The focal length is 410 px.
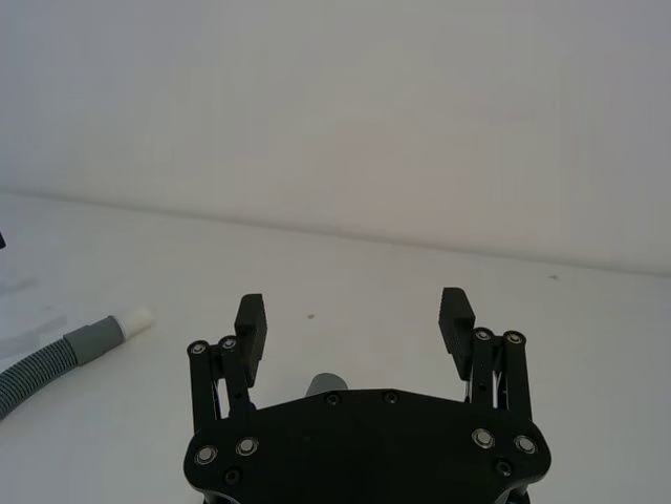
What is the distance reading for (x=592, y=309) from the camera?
15.38 inches

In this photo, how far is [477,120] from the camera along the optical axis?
42.2cm

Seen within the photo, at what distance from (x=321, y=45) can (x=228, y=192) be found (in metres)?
0.226

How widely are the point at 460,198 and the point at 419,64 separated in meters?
0.156

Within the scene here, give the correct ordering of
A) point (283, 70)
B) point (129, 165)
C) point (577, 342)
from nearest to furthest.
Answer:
1. point (577, 342)
2. point (283, 70)
3. point (129, 165)

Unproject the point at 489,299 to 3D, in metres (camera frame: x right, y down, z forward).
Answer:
(0.149, 0.045, 0.393)

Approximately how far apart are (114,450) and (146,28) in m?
0.417

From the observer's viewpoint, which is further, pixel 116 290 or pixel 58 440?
pixel 116 290

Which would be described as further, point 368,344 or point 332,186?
point 332,186

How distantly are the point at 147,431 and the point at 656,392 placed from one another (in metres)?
0.375

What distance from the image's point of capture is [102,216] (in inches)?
21.53

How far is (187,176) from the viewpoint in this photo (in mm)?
550

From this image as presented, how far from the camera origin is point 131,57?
0.470 m

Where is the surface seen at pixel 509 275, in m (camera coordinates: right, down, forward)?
(0.184, 0.024, 0.431)

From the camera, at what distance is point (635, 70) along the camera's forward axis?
37.2 centimetres

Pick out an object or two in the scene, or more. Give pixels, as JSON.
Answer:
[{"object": "grey cuff", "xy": [330, 383]}]

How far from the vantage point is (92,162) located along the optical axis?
1.886 ft

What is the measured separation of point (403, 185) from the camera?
48.3 cm
